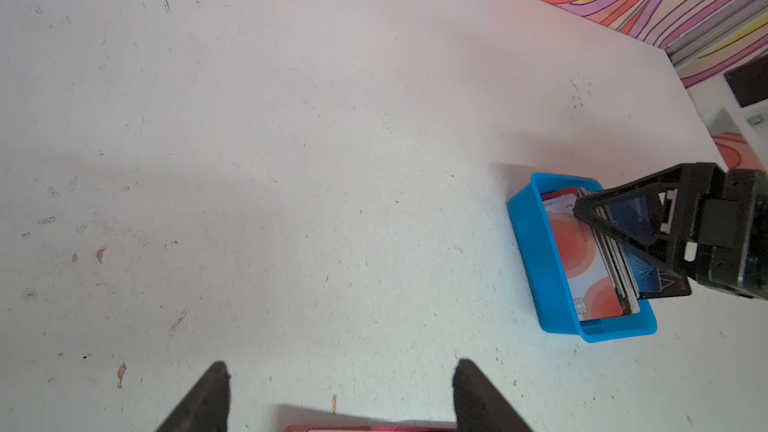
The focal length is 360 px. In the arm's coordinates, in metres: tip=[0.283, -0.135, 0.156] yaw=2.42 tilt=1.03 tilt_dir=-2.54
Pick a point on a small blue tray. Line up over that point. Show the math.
Small blue tray: pixel (549, 285)
Spot straight below the gripper: (246, 392)
Error right in the image ~ 0.231 m
Error up in the image ~ 0.070 m
Image right, in the arm's axes = (cos(yaw), sin(yaw)) = (cos(2.42), sin(2.42)) = (-0.751, 0.661)
Image up, in the arm's axes = (-sin(yaw), cos(yaw)) = (-0.661, -0.751)
Move = error right * image right + error up * image up = 0.231 * (-0.751, 0.661) + 0.070 * (-0.661, -0.751) = (-0.220, 0.100) m
Target = tip + move = (0.283, -0.135) + (-0.220, 0.100) = (0.063, -0.035) m
Distance to move = sqrt((-0.220)**2 + 0.100**2) = 0.242 m
Already lined up (within 0.02 m)? 0.242 >= 0.02, so no
